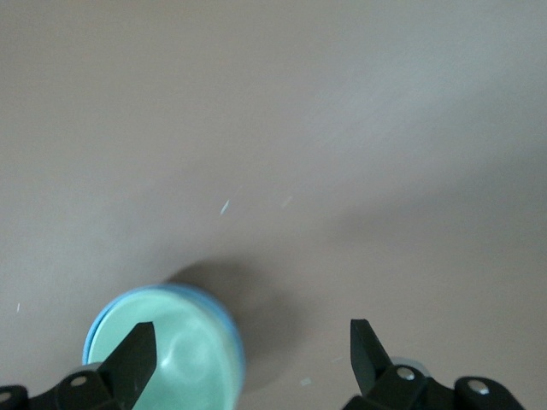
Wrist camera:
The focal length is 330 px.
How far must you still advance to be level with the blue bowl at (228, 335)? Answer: Approx. 10.7 cm.
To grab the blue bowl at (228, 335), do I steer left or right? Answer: Left.
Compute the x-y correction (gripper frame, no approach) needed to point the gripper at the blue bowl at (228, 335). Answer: Left: 2.8 cm; down: 6.1 cm.
